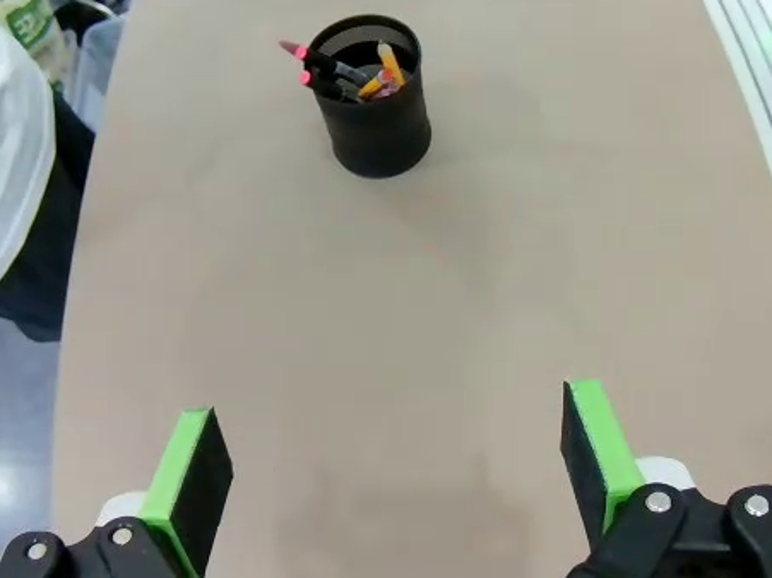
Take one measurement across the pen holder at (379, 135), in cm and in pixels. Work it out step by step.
Actual span ~ 12.5 cm
Edges: (360, 15), (381, 176)
Span in pixels = sqrt((381 - 360)**2 + (176 - 15)**2) = 162 px
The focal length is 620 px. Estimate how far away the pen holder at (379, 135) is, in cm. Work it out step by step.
Depth = focal length * actual span / span in pixels = 620 * 12.5 / 162 = 47.8 cm
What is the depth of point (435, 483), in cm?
39.4
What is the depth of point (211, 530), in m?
0.126
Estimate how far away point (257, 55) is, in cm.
56.6
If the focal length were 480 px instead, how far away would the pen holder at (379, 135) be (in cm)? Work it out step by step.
Depth = focal length * actual span / span in pixels = 480 * 12.5 / 162 = 37.0 cm
